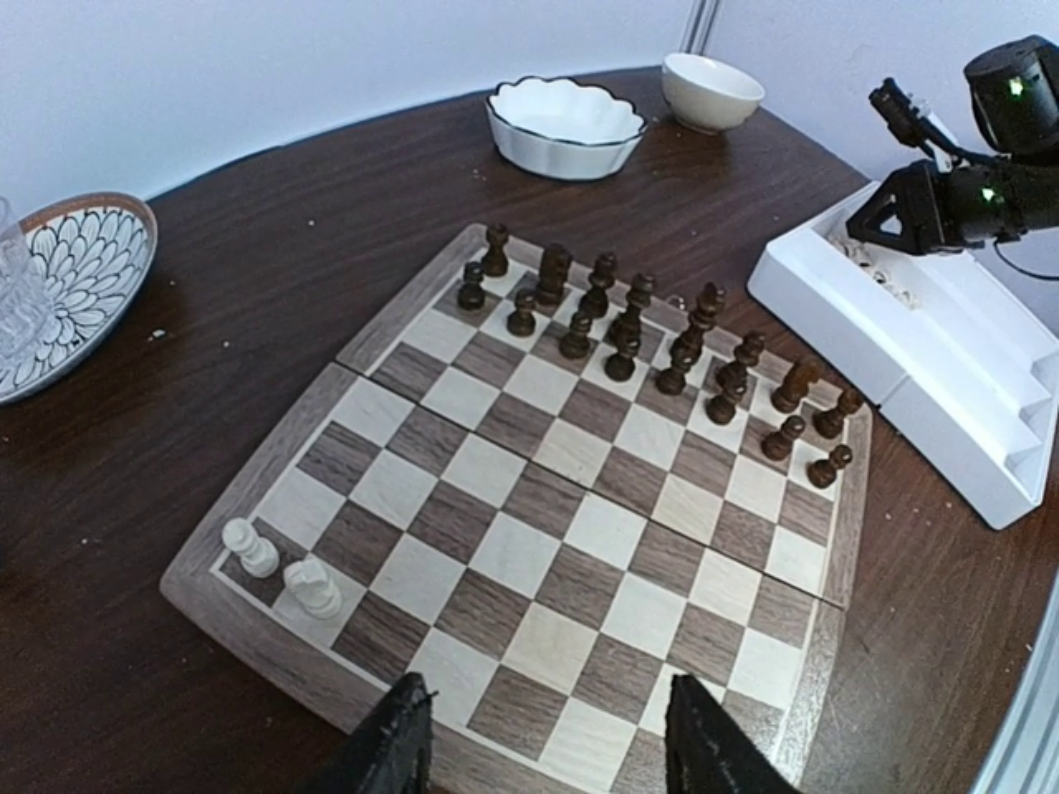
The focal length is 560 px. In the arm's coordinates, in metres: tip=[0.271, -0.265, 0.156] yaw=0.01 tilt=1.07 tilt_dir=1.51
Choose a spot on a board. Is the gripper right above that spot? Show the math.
Board: pixel (541, 536)
Where the gripper would land: (507, 737)
Offset right in the picture ≈ 0.012 m
Offset up in the picture ≈ 0.087 m
Picture right, in the arm's axes = (cos(yaw), sin(yaw)) = (cos(0.01), sin(0.01)) = (1.000, 0.010)
Picture up, in the arm's axes = (-sin(yaw), cos(yaw)) = (-0.010, 1.000)
Move = offset right · picture right + offset up · picture up = 0.012 · (1.000, 0.010) + 0.087 · (-0.010, 1.000) = (0.011, 0.087) m
New position = tip + move = (0.271, -0.265) + (0.011, 0.087) = (0.282, -0.178) m
Distance to move = √(0.011² + 0.087²) = 0.088 m
Lined up (within 0.02 m)? 0.088 ≥ 0.02, so no
